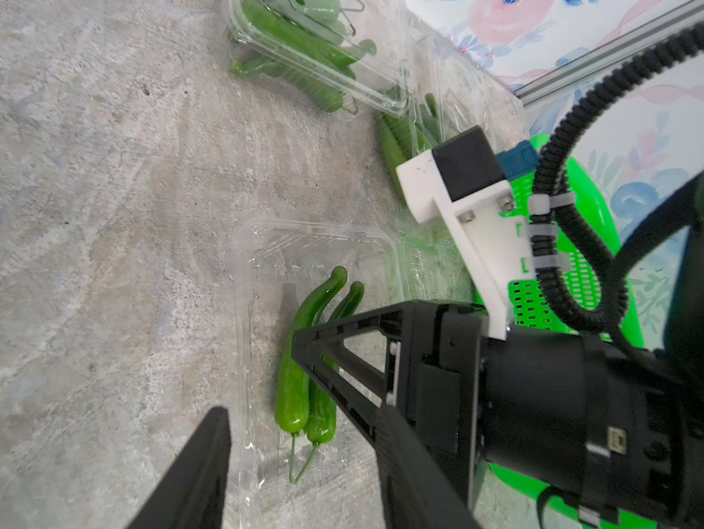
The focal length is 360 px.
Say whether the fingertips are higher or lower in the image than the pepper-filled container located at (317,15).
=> Lower.
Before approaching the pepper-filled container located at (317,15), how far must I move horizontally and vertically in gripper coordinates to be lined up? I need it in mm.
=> Right by 11 millimeters and up by 91 millimeters.
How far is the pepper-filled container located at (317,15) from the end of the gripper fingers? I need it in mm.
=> About 277 millimeters.
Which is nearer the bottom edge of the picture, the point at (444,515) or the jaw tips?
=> The point at (444,515).
